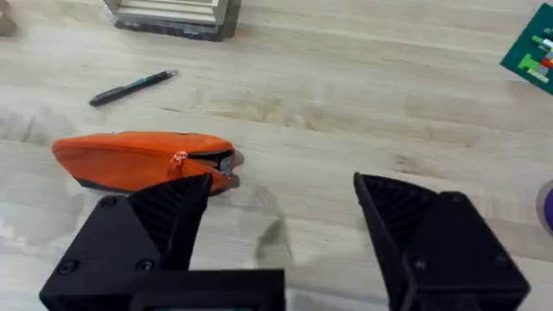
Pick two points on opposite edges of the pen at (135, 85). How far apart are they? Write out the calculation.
Physical span ≈ 14.4 cm
Endpoints: (89, 104), (176, 70)
Span in the image = √((176 − 89)² + (104 − 70)²) = 93 px
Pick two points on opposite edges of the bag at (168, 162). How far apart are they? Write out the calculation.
Physical span ≈ 22.9 cm
Endpoints: (58, 161), (233, 163)
Span in the image = √((233 − 58)² + (163 − 161)²) = 175 px
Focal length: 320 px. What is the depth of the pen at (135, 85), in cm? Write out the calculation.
Distance from the camera = focal length × physical span / span in the image = 320 × 14.4 / 93 = 49.5 cm
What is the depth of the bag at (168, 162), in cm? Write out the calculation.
Distance from the camera = focal length × physical span / span in the image = 320 × 22.9 / 175 = 41.9 cm
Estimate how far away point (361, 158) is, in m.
0.467
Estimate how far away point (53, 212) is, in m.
0.449
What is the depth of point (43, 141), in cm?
48.5
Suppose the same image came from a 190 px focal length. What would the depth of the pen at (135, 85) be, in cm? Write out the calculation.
Distance from the camera = focal length × physical span / span in the image = 190 × 14.4 / 93 = 29.4 cm
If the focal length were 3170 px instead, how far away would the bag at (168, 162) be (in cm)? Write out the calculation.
Distance from the camera = focal length × physical span / span in the image = 3170 × 22.9 / 175 = 414.8 cm
